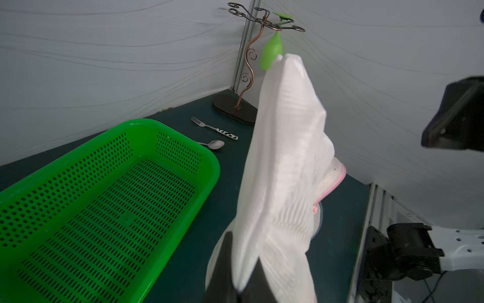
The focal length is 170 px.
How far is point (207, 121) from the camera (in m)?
0.643
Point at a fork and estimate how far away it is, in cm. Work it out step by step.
Position in the image: (195, 120)
Endpoints: (191, 119), (237, 139)
Size in pixels = √((237 - 191)² + (139 - 119)²) = 50 px
Actual size ≈ 18.3 cm
Distance = focal length × actual size / size in pixels = 170 × 18.3 / 50 = 62.2 cm
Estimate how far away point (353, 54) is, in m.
0.549
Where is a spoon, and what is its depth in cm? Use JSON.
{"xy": [215, 144], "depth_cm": 55.3}
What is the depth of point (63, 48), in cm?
35.3
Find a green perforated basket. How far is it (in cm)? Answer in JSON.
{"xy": [96, 218], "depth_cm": 34.3}
